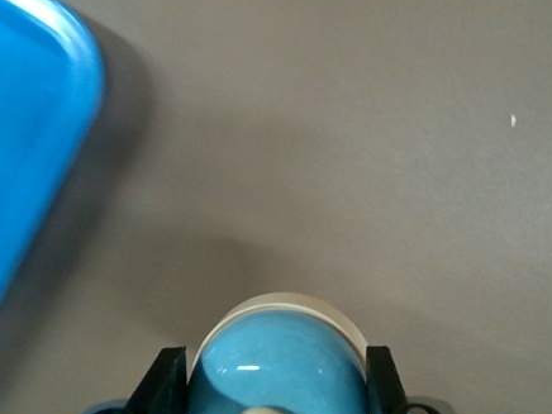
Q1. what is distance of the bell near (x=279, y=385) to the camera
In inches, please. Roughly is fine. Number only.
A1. 5

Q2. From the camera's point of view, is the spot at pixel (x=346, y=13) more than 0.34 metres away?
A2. No.

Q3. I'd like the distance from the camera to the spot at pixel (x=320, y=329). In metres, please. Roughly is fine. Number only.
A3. 0.15

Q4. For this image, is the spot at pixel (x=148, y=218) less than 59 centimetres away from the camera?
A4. Yes.

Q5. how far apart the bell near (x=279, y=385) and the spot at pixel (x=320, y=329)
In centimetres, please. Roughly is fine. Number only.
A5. 2

